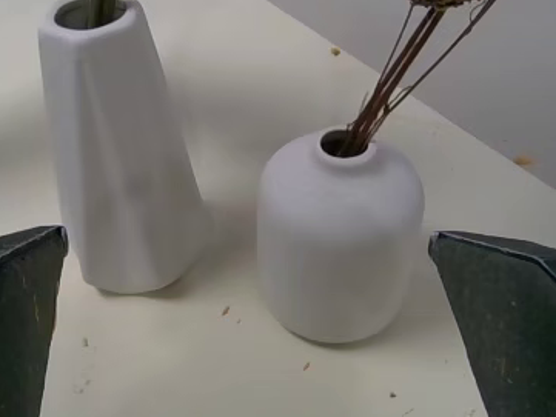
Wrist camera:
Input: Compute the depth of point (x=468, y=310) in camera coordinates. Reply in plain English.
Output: It's about 3.8 in away.
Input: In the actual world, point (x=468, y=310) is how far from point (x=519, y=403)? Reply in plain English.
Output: They're about 0.6 in apart.
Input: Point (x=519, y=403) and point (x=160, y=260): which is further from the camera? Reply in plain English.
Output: Point (x=160, y=260) sits farther back.
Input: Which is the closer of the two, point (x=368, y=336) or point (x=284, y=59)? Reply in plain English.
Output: It looks like point (x=368, y=336) is nearer.
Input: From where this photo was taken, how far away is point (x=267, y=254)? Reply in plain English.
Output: That's 11.3 in.
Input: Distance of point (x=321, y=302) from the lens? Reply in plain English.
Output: Point (x=321, y=302) sits about 10.9 in away.
